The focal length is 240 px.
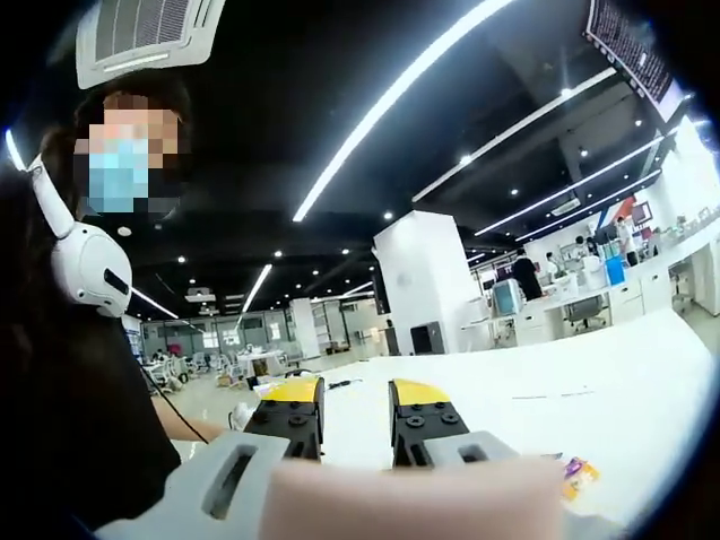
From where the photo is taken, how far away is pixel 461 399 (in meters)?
0.716

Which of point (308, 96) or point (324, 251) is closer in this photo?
point (308, 96)

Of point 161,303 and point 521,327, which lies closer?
point 521,327

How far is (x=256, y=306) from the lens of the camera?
5661mm

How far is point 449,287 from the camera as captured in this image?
3349 mm

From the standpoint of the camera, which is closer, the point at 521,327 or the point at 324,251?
the point at 521,327

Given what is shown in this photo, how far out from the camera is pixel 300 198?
2.949 meters

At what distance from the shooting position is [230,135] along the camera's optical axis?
1724 mm

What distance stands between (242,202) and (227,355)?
4412 millimetres

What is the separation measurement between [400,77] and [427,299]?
2.805 m

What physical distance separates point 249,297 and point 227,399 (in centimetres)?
249.4

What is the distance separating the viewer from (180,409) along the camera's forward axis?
9.236ft

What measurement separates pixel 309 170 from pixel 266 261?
2540mm

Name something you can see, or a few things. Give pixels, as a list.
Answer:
- sweets (575, 471)

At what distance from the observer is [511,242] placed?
5.551m

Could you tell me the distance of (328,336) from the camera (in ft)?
17.855

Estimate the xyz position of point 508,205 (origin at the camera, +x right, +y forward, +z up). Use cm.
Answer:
(303.1, 409.7, 134.1)

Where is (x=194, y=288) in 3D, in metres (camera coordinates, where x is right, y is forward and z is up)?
(-4.010, 4.814, -0.439)
